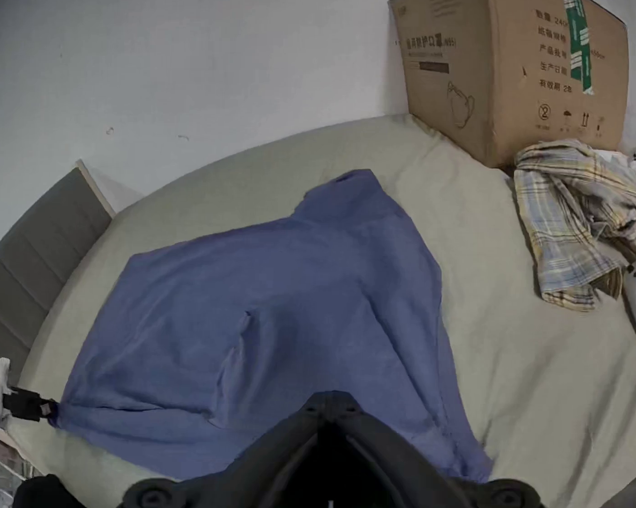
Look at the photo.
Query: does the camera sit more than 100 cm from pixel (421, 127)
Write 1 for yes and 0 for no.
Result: 0
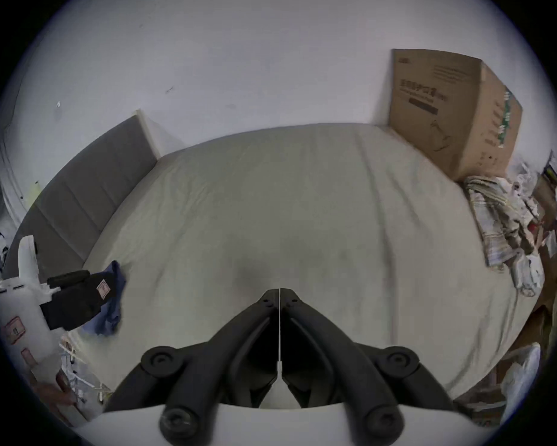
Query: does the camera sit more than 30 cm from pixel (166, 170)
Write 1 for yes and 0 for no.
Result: 1
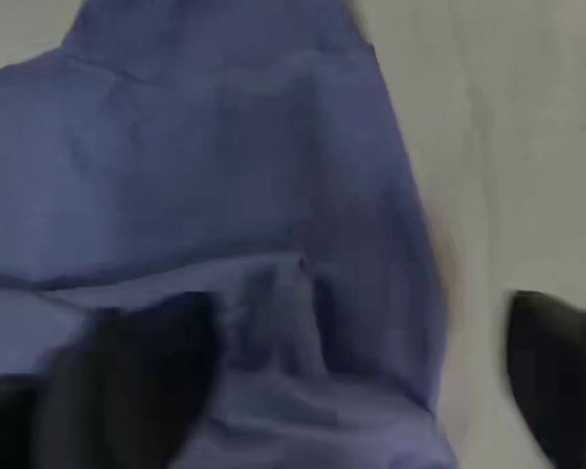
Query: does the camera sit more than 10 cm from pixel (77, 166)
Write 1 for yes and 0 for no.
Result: 1
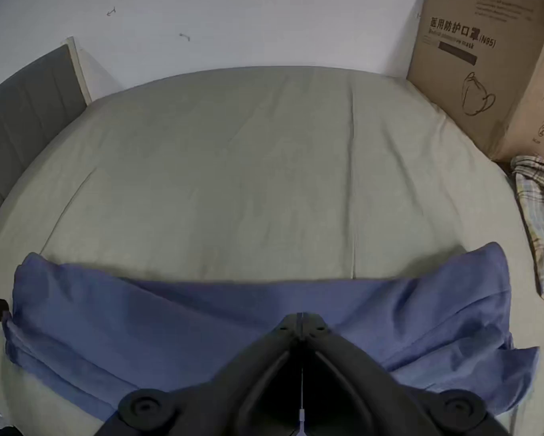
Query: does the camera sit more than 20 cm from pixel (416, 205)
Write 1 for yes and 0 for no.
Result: 1
